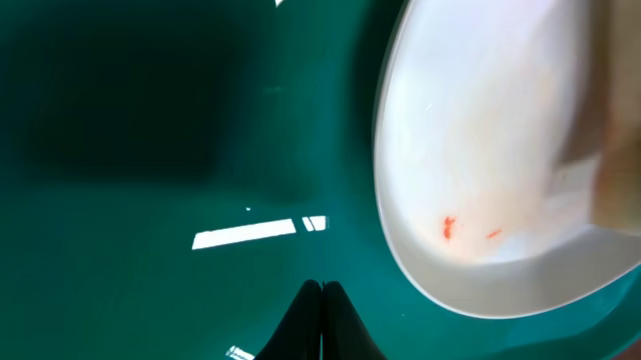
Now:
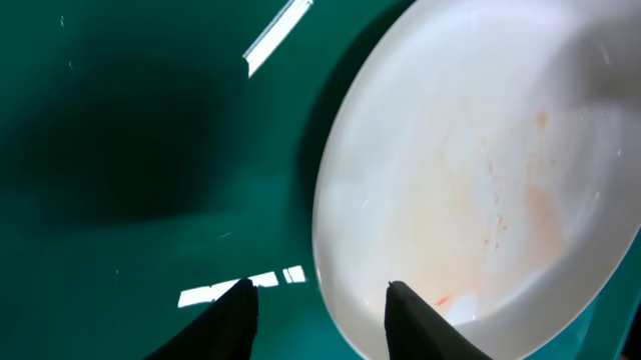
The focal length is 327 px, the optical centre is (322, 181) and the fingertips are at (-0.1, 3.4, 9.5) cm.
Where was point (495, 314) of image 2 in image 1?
[544, 255]
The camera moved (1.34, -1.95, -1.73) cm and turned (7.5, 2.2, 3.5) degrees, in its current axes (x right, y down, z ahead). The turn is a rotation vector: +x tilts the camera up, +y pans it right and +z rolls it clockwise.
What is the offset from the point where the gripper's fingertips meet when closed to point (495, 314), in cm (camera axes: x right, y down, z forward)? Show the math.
Match in image 1: (544, 255)
Lens distortion: small
Corrected for the turn = (544, 255) rotated by (-7.5, -2.2, -3.5) degrees = (539, 285)
Shift in x = 539 − 495 = 44 px
Pixels from centre = 539 − 322 = 217 px
Depth = (focal length × move right − pixels from centre × move ahead) ÷ shift = (327 × 1.34 − 217 × (-1.73)) ÷ 44 = (438.18 − (-375.41)) ÷ 44 = 813.59 ÷ 44 = 18.5 cm
Right of the camera ≈ 9.9 cm
Down from the camera ≈ 7.7 cm
Offset = (right, down, depth) − fingertips = (9.9, 7.7, 18.5) − (-0.1, 3.4, 9.5) = (10.0, 4.3, 9.0) cm
Would closing now pinch that exact spot? no
